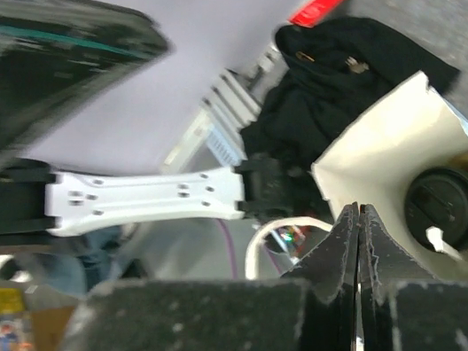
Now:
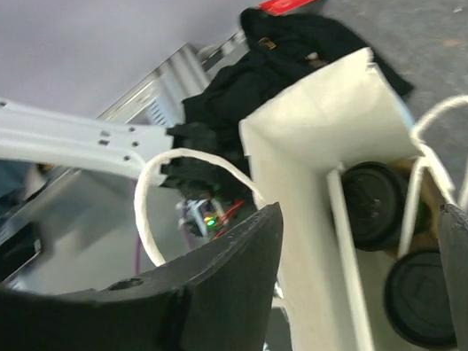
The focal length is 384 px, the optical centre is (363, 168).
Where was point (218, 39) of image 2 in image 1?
[254, 56]
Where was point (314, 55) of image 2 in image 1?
[353, 60]
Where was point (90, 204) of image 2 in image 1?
[178, 235]
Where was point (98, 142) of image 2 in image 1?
[179, 195]
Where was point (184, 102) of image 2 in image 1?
[241, 132]
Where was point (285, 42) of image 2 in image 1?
[322, 53]
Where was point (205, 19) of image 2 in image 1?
[239, 42]
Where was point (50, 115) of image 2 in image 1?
[136, 178]
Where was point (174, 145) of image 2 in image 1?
[244, 181]
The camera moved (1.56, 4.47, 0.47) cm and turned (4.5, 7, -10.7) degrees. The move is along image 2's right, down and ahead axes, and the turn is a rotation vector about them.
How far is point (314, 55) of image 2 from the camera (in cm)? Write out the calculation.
In image 1: (353, 60)
Lens distortion: small
Corrected for the turn = (353, 60) rotated by (-4.5, -7, 10.7) degrees = (324, 87)
Disparity in y = 87 - 55 = 32 px
Pixels from centre = 87 - 168 = -81 px
Depth = (focal length * move down - pixels from centre * move ahead) / disparity = (384 * 4.47 - (-81) * 0.47) / 32 = (1716.48 - (-38.07)) / 32 = 1754.55 / 32 = 54.8 cm
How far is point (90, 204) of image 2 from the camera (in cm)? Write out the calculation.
In image 1: (178, 235)
Lens distortion: small
Corrected for the turn = (178, 235) rotated by (-4.5, -7, 10.7) degrees = (100, 229)
Disparity in y = 229 - 204 = 25 px
Pixels from centre = 229 - 168 = 61 px
Depth = (focal length * move down - pixels from centre * move ahead) / disparity = (384 * 4.47 - 61 * 0.47) / 25 = (1716.48 - 28.67) / 25 = 1687.81 / 25 = 67.5 cm
